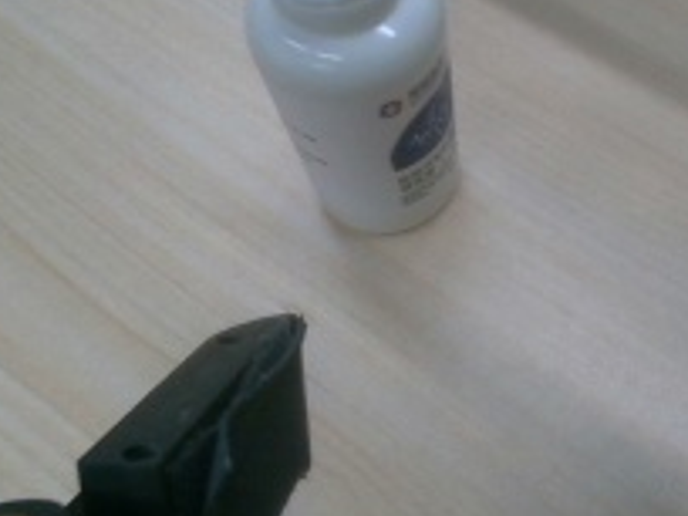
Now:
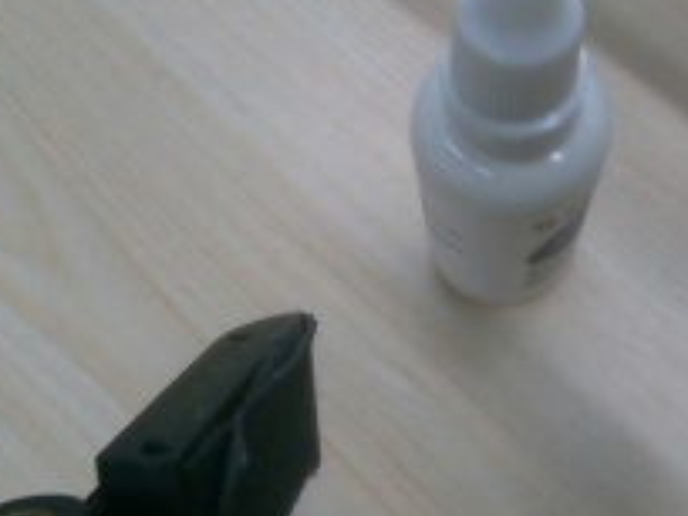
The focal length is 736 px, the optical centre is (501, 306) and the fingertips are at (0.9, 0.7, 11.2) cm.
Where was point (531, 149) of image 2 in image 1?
[356, 18]
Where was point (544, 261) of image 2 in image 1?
[412, 166]
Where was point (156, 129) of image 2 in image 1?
[36, 109]
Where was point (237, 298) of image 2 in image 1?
[124, 258]
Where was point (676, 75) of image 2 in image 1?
[553, 6]
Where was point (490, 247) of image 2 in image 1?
[349, 150]
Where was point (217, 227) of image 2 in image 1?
[101, 193]
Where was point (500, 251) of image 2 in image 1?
[360, 153]
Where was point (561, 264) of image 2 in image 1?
[438, 178]
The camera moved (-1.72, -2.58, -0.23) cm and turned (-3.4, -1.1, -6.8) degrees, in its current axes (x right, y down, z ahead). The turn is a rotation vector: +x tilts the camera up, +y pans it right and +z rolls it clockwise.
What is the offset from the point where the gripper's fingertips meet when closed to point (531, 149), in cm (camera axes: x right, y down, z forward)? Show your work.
Same point in image 1: (356, 18)
Lens distortion: small
With the camera's turn undone = (356, 18) rotated by (3.4, 1.1, 6.8) degrees = (405, -47)
Disparity in y = -47 - 149 = -196 px
Pixels from centre = -47 - 306 = -353 px
Depth = (focal length * move down - pixels from centre * move ahead) / disparity = (736 * (-2.58) - (-353) * (-0.23)) / (-196) = (-1898.88 - 81.19) / (-196) = -1980.07 / (-196) = 10.1 cm
Right of the camera = (x - centre x) * depth / focal length = (531 - 501) * 10.1 / 736 = 0.4 cm
Down from the camera = (y - centre y) * depth / focal length = (149 - 306) * 10.1 / 736 = -2.2 cm
From the fingertips = (right, down, depth) - fingertips = (0.4, -2.2, 10.1) - (0.9, 0.7, 11.2) = (-0.5, -2.9, -1.1) cm
If I closed now, would that point be between the fingertips? no
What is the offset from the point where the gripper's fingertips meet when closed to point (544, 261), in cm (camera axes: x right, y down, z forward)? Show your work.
Same point in image 1: (412, 166)
Lens distortion: small
With the camera's turn undone = (412, 166) rotated by (3.4, 1.1, 6.8) degrees = (445, 112)
Disparity in y = 112 - 261 = -149 px
Pixels from centre = 112 - 306 = -194 px
Depth = (focal length * move down - pixels from centre * move ahead) / disparity = (736 * (-2.58) - (-194) * (-0.23)) / (-149) = (-1898.88 - 44.62) / (-149) = -1943.5 / (-149) = 13.0 cm
Right of the camera = (x - centre x) * depth / focal length = (544 - 501) * 13.0 / 736 = 0.8 cm
Down from the camera = (y - centre y) * depth / focal length = (261 - 306) * 13.0 / 736 = -0.8 cm
From the fingertips = (right, down, depth) - fingertips = (0.8, -0.8, 13.0) - (0.9, 0.7, 11.2) = (-0.1, -1.5, 1.8) cm
If I closed now, would that point be between the fingertips? no
